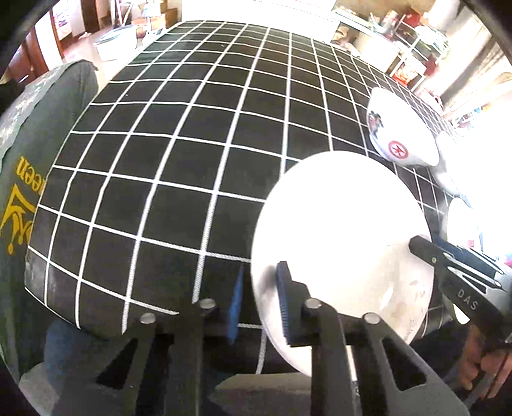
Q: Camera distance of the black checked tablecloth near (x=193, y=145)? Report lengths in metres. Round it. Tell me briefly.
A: About 0.16 metres.
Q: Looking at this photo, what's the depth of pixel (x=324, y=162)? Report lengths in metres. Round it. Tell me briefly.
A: I'd estimate 0.14 metres.
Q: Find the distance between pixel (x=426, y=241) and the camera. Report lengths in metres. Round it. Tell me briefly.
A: 0.13 metres, roughly.
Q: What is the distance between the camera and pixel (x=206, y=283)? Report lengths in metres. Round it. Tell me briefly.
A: About 0.12 metres from the camera.
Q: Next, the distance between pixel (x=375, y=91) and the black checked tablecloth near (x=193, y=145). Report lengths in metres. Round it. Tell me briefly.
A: About 0.21 metres, straight-line.
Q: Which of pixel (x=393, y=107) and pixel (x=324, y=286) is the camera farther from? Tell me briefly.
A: The farther one is pixel (x=393, y=107).
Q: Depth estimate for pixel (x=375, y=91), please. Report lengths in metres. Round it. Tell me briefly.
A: The depth is 0.16 metres.
